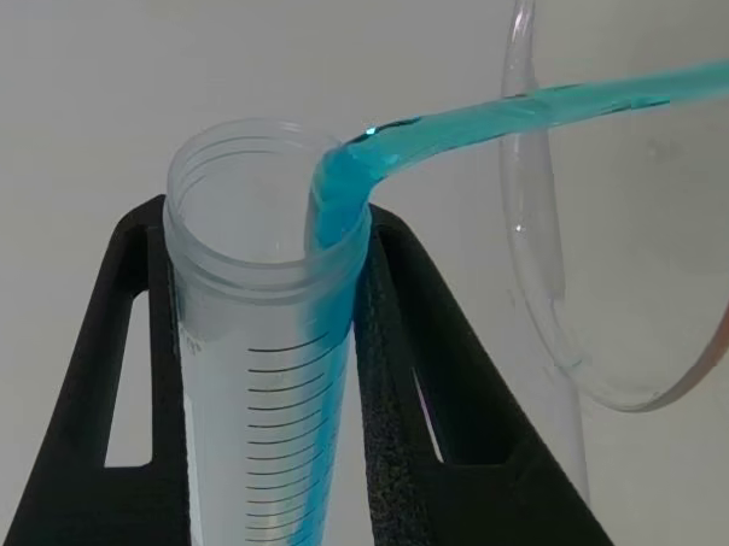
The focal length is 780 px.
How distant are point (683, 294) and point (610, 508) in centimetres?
12.0

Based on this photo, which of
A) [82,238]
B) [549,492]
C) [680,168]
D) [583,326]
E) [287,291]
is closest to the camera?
[549,492]

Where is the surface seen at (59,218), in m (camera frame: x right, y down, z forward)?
(-0.150, -0.027, 0.363)

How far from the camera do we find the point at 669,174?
0.34m

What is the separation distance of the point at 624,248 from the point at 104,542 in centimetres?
32.9

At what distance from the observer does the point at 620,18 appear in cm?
36.0

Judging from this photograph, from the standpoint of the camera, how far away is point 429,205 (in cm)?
40.7

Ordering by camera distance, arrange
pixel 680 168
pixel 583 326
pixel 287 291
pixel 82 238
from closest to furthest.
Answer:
pixel 287 291 < pixel 680 168 < pixel 82 238 < pixel 583 326

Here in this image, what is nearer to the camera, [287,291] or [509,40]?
[287,291]

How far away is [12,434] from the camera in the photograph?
0.34 meters

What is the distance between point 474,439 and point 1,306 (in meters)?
0.32

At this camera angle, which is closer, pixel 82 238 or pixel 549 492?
pixel 549 492

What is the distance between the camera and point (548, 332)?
40.9 centimetres

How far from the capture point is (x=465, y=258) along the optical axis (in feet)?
1.33

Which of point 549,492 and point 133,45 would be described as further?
point 133,45

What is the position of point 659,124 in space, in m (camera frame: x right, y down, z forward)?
(0.115, -0.060, 0.343)

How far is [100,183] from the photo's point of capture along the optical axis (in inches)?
14.55

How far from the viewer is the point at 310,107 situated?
39.8 centimetres

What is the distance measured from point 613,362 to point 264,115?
19.9 cm

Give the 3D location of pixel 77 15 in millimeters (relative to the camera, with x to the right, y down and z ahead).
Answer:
(-146, -133, 377)

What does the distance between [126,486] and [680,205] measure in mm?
297

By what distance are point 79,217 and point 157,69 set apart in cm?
8.6

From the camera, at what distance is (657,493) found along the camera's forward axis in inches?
13.86
